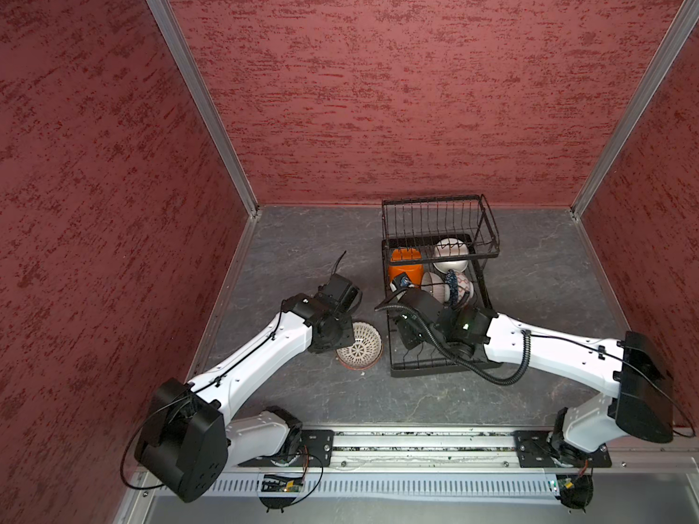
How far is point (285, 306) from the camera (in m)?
0.578
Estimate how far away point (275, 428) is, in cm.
60.9
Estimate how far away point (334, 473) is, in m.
0.726
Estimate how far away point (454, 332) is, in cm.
56.1
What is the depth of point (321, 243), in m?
1.133
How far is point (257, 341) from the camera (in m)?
0.506
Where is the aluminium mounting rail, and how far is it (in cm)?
(354, 449), 76.4 cm
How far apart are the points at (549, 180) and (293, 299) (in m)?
0.971
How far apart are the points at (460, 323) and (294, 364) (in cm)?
51.3
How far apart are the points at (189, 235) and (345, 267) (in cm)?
43.3
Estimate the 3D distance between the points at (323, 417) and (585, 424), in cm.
54.9
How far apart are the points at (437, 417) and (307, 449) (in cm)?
29.9
